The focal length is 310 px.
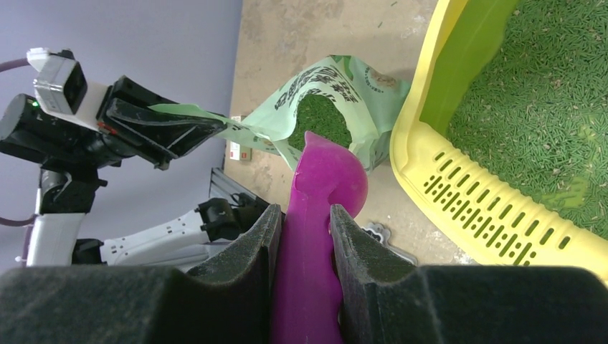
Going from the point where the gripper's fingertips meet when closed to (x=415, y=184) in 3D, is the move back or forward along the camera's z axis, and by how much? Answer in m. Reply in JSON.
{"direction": "forward", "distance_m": 0.197}

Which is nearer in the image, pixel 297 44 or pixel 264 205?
pixel 297 44

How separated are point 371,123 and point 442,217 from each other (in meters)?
0.13

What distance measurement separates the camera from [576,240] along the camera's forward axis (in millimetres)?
245

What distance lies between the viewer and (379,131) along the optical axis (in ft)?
1.28

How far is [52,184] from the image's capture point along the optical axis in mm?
400

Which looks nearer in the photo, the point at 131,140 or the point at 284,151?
the point at 284,151

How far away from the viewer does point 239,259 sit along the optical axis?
0.266 feet

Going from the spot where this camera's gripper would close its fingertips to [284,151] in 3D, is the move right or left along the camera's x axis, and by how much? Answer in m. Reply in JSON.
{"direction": "left", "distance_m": 0.025}

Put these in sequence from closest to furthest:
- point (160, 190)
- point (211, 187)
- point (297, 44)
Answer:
point (297, 44), point (160, 190), point (211, 187)

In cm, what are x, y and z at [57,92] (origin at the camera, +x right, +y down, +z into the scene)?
(-23.6, -7.9, 28.8)

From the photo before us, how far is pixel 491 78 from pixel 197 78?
2.430 ft

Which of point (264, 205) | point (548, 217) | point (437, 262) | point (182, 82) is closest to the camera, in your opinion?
point (548, 217)

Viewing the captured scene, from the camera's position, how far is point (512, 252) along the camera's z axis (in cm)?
27.3

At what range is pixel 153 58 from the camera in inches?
30.64

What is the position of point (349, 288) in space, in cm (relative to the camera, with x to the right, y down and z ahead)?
(1.0, 2.7, 7.6)

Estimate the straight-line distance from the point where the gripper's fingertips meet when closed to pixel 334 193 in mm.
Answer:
30

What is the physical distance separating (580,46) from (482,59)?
0.09m

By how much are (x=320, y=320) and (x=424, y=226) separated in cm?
39.0

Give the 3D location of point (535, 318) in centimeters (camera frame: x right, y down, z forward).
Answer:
(2.3, 1.4, 3.1)

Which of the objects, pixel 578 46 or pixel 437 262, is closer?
pixel 578 46

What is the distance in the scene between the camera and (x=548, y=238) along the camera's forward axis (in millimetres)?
258

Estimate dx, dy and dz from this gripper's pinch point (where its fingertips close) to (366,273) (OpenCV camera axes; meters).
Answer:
(0.014, 0.006, -0.082)

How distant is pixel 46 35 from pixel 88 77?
10.1cm

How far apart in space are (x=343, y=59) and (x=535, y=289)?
417mm

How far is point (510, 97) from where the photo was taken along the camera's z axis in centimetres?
35.1

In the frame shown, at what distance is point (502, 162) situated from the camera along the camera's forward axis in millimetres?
354
